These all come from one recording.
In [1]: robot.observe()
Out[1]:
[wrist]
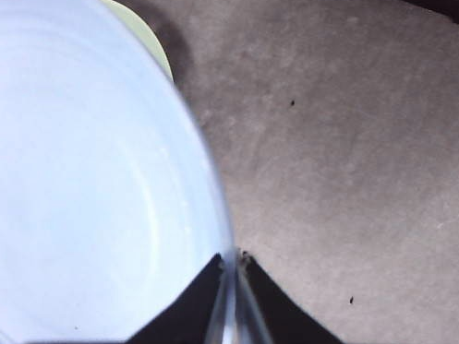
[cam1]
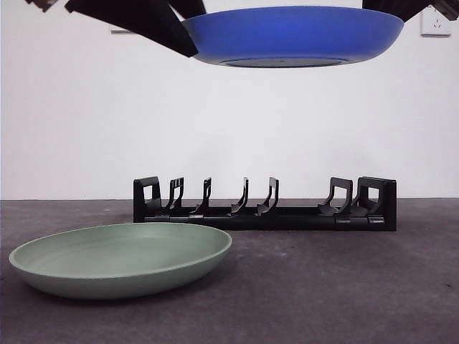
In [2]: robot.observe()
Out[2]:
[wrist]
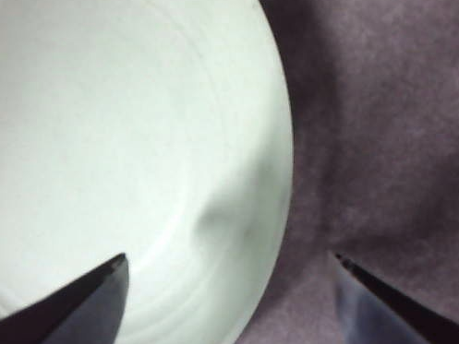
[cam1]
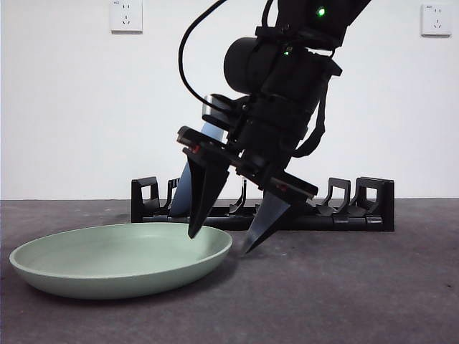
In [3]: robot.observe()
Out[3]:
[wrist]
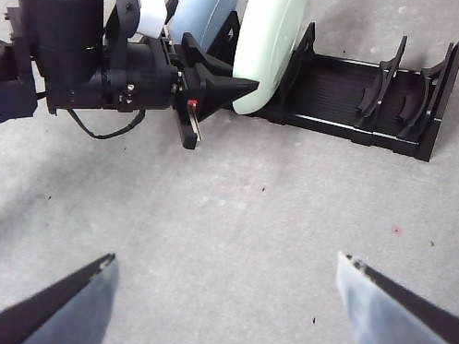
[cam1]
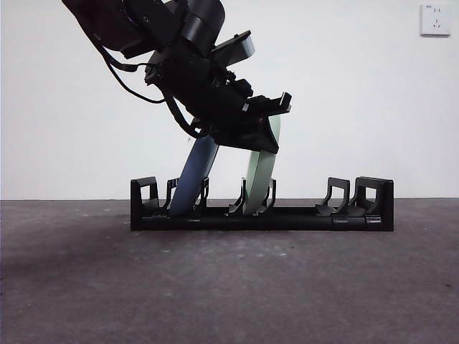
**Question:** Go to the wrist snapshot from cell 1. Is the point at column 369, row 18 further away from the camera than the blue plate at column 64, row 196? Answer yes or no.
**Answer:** Yes

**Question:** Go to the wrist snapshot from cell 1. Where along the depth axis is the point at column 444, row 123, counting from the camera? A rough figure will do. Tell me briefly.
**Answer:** That's 31 cm.

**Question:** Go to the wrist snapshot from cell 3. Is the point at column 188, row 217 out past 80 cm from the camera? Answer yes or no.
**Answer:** No

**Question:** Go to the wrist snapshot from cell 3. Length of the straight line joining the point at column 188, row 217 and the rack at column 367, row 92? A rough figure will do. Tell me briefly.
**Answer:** Close to 28 cm.

